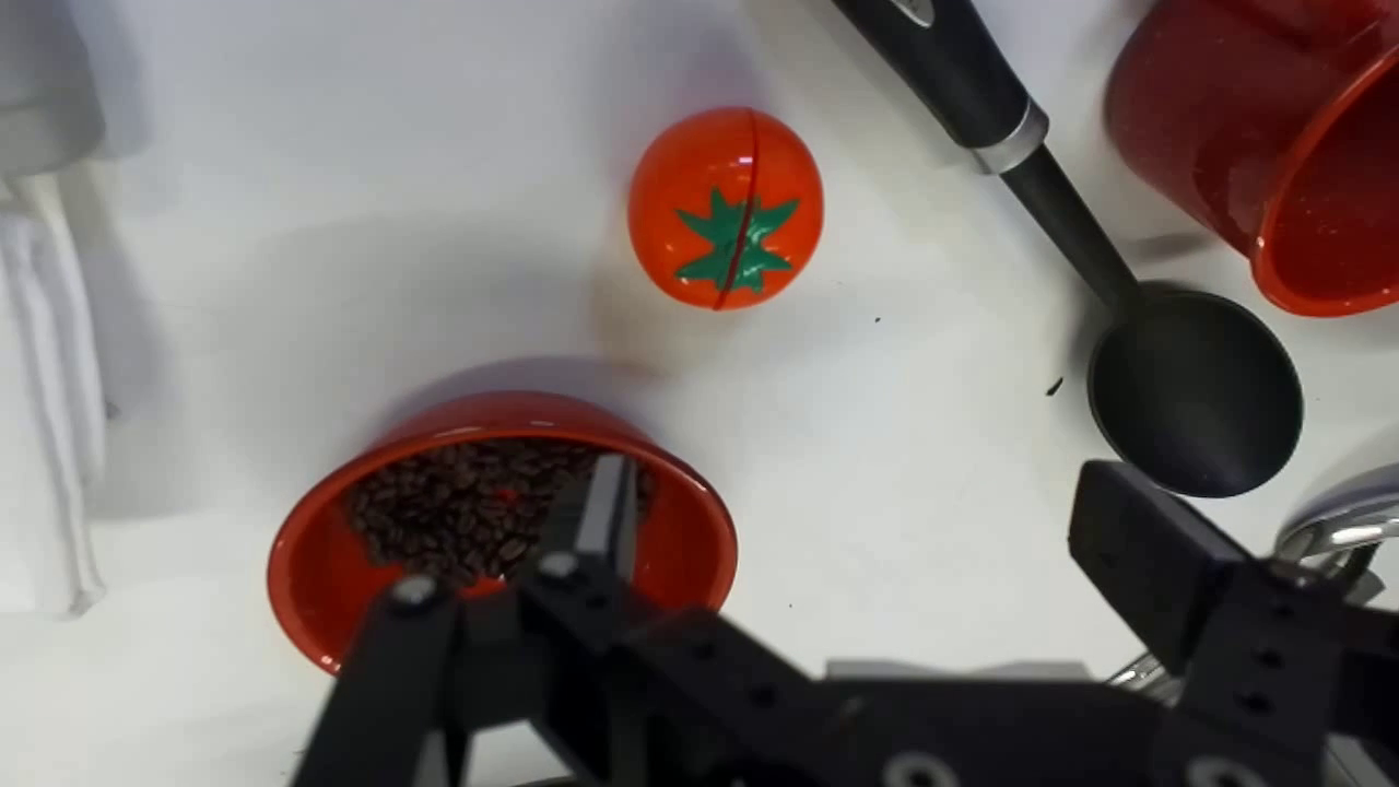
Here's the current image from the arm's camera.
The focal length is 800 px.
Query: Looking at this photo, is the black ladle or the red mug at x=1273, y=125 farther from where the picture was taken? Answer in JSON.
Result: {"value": "black ladle"}
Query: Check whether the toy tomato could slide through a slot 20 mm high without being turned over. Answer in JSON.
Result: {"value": false}
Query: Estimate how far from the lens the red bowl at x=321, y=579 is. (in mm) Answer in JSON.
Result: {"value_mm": 311}
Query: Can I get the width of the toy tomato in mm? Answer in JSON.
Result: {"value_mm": 55}
